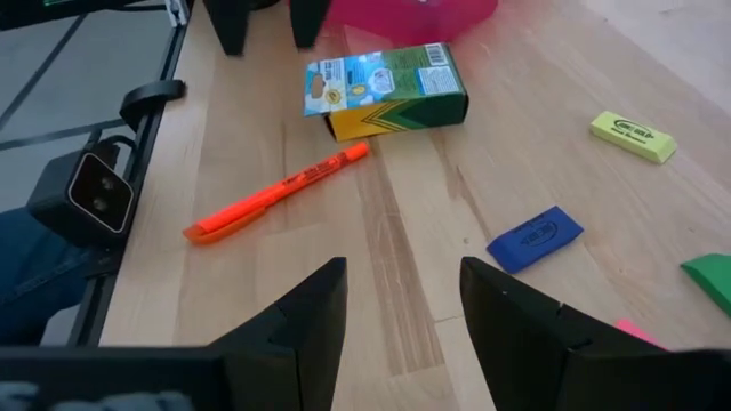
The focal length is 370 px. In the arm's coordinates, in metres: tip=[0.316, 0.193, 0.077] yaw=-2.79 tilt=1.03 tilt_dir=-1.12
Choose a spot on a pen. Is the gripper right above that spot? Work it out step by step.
Pen: pixel (275, 194)
Spot straight below the gripper: (419, 356)
Gap right in the picture ~ -0.087 m
Gap up in the picture ~ 0.106 m
Picture right, in the arm's axes = (cos(yaw), sin(yaw)) = (cos(-2.79), sin(-2.79)) = (-0.939, -0.344)
Picture up, in the arm's axes = (-sin(yaw), cos(yaw)) = (0.344, -0.939)
Move = gap right * picture right + gap up * picture up = -0.087 * (-0.939, -0.344) + 0.106 * (0.344, -0.939) = (0.118, -0.070) m
Goal = tip + move = (0.316, 0.193) + (0.118, -0.070) = (0.434, 0.123) m
Distance to move = sqrt(0.118**2 + (-0.070)**2) = 0.137 m
Lined up (within 0.02 m)? 0.137 >= 0.02, so no
